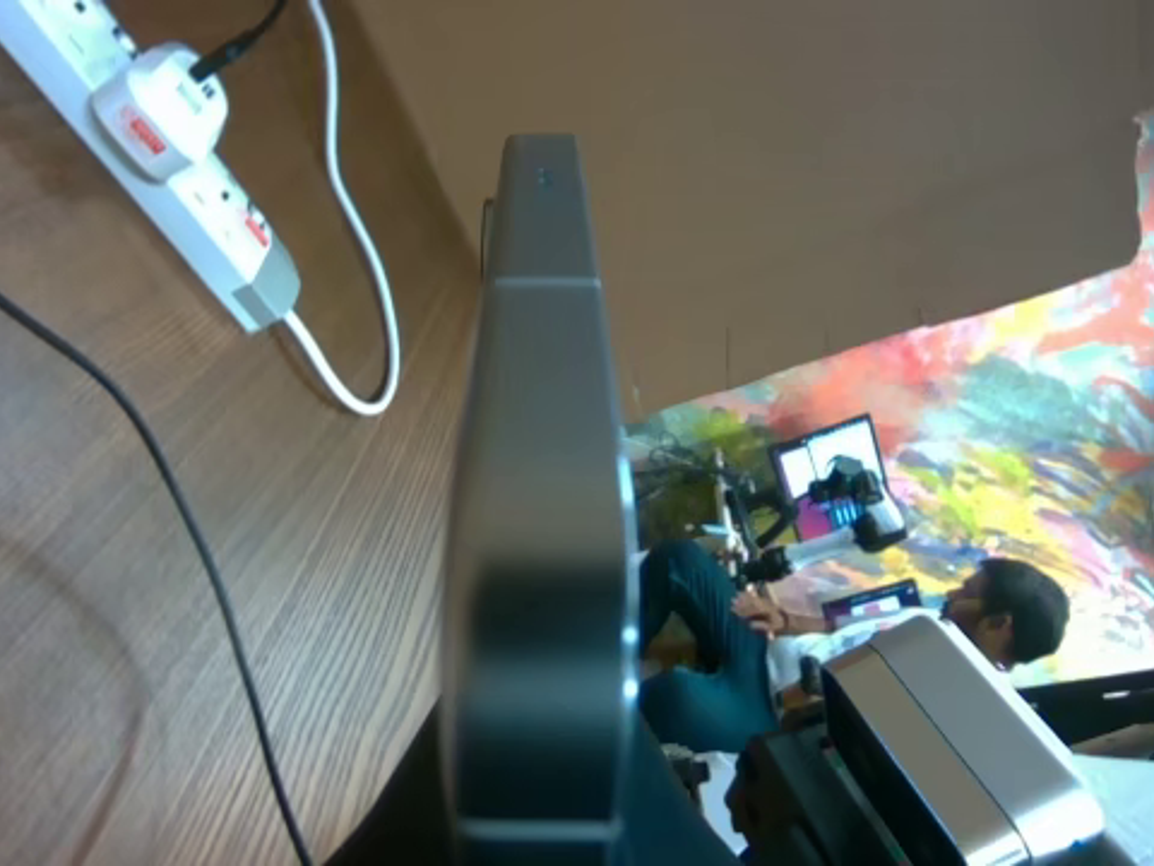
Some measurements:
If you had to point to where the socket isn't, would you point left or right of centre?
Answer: Right.
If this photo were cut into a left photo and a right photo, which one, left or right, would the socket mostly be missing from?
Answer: Right.
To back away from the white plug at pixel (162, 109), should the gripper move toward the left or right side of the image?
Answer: Right.
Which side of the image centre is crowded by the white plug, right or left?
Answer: Left.
